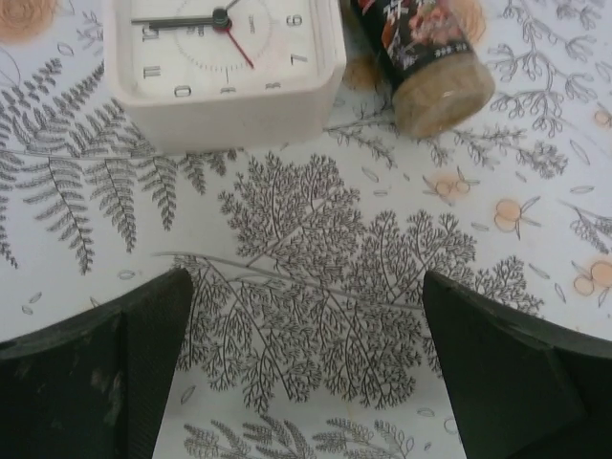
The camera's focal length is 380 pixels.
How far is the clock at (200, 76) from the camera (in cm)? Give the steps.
Actual size ≈ 8.6 cm
Endpoints: (107, 76), (341, 76)
Size in the image = 341 − 107 = 234 px
Depth = focal length × actual size ÷ size in the image = 380 × 8.6 ÷ 234 = 14.0 cm
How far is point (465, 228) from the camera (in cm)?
16.4
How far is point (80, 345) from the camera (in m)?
0.078
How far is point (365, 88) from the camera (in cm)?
17.9
